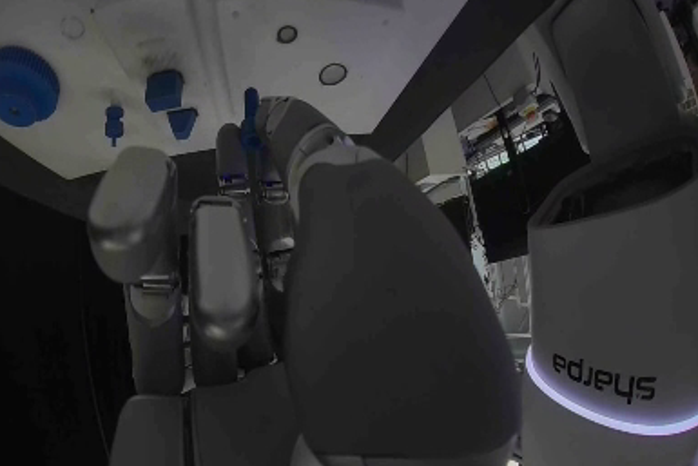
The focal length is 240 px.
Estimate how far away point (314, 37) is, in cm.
14.0
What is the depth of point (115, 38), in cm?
9.6
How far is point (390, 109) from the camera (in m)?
0.25
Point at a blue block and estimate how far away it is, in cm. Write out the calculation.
Position in the image: (165, 87)
Edges: (164, 71), (164, 111)
Size in pixels = 111 − 71 = 40 px
Physical size ≈ 2.1 cm
Distance = focal length × physical size ÷ size in pixels = 240 × 2.1 ÷ 40 = 12.6 cm
